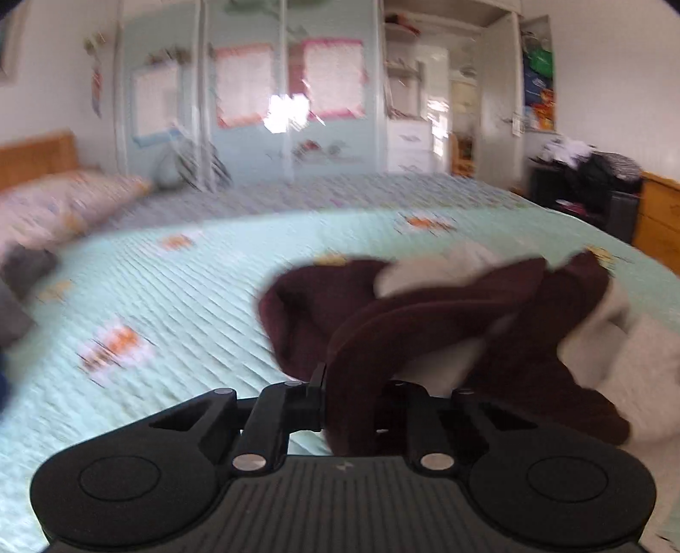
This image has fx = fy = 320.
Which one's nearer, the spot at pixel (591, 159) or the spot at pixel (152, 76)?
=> The spot at pixel (591, 159).
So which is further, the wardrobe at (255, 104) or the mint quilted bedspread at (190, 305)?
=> The wardrobe.
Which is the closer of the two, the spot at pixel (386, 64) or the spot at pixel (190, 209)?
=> The spot at pixel (190, 209).
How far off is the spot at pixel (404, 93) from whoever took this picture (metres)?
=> 2.51 m.
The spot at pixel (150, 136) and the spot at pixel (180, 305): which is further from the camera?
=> The spot at pixel (150, 136).
